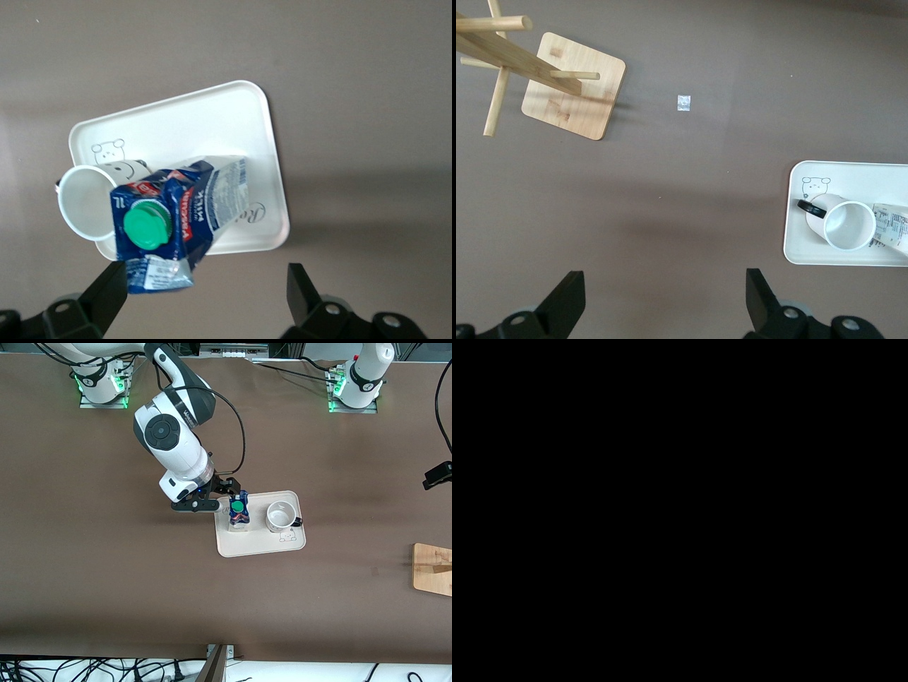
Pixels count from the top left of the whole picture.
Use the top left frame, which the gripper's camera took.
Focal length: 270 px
[request] Of the milk located at column 176, row 222 and the spot at column 258, row 118, which sits deeper in the scene?
[reply] The spot at column 258, row 118
[request] What is the true 3D distance from the milk located at column 176, row 222 to the spot at column 258, row 118?
[reply] About 20.3 cm
[request] From this vantage point, how far off is the spot at column 124, row 76?
[reply] About 39.0 cm
[request] Give the depth of the spot at column 238, row 80 relative to the camera.
[reply] About 33.7 cm
